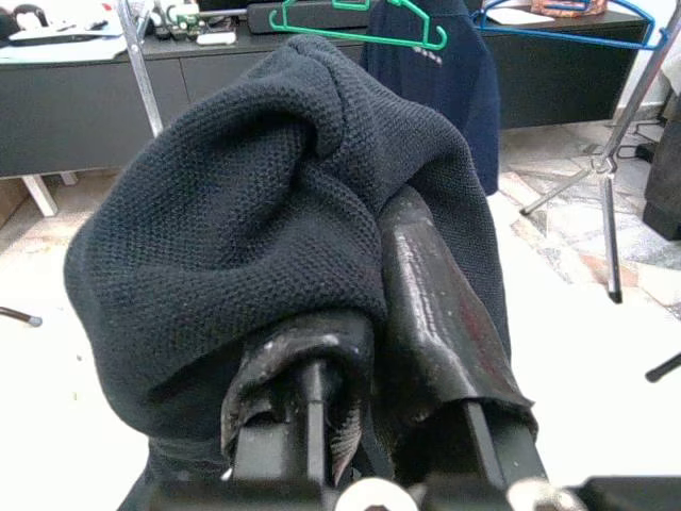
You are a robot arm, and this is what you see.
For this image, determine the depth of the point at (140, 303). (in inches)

2.4 inches.

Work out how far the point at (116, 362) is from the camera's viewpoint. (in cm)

6.4 centimetres.

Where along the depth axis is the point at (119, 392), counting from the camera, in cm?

6.9 centimetres.

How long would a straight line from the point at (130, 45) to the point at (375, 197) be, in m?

0.769 metres.

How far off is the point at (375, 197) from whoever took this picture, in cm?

6.8 centimetres.

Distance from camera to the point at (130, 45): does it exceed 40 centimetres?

Yes.

